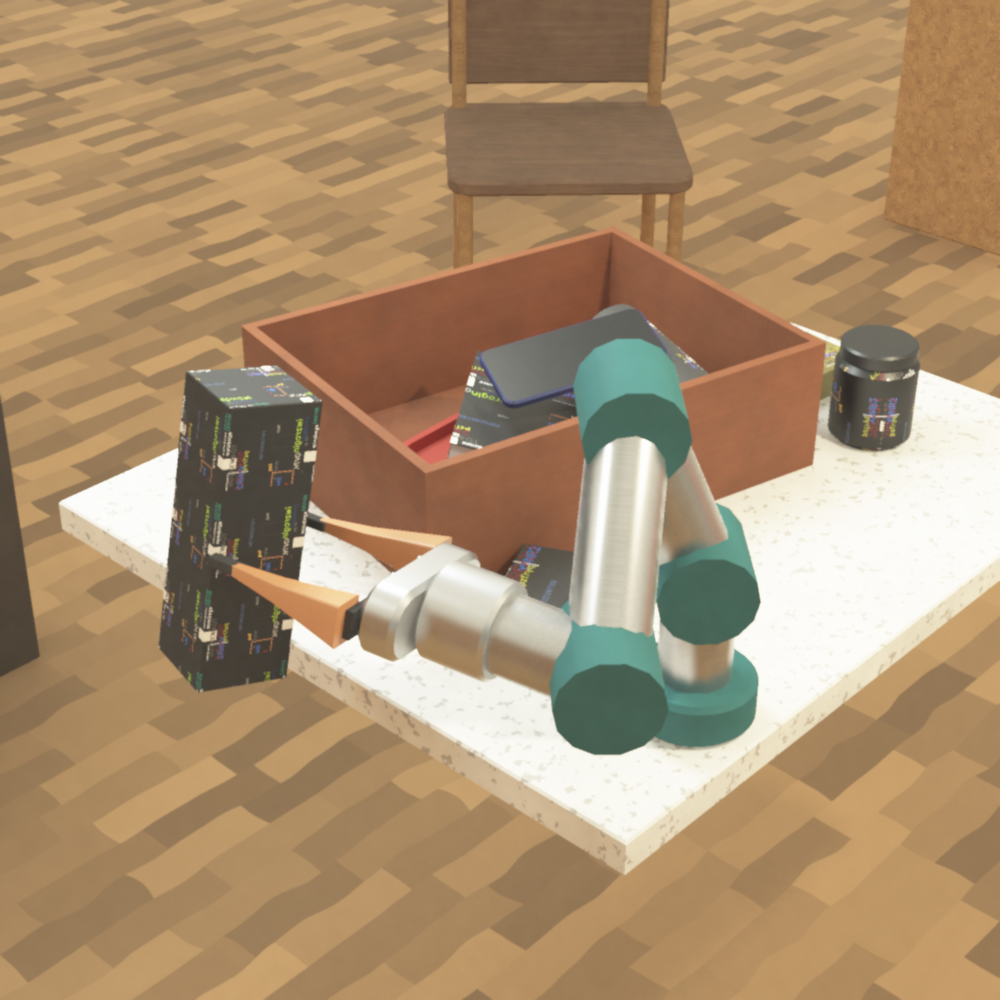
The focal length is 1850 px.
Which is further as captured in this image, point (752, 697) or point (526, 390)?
point (526, 390)

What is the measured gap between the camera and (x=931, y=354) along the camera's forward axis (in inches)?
146.20

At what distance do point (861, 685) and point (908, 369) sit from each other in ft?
1.141

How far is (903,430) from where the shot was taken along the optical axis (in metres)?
1.645

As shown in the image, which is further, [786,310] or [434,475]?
[786,310]

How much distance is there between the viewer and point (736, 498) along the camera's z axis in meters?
1.581

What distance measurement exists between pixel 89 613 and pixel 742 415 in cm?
163.0

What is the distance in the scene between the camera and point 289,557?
1.239 metres

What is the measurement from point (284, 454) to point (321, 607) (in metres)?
0.117

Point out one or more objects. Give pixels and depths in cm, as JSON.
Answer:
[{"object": "jar", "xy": [874, 388], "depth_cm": 161.4}]

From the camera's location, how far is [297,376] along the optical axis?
59.92 inches

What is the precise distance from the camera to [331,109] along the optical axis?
493.6 cm

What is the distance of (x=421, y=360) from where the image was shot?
5.602 ft

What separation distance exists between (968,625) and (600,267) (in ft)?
4.454

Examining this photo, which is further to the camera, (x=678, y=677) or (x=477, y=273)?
(x=477, y=273)

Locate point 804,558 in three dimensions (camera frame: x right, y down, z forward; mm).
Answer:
(247, 47, 1501)

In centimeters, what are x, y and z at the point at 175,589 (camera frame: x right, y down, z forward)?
(-22.1, 6.1, 125.7)

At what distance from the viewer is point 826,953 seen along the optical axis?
7.531ft
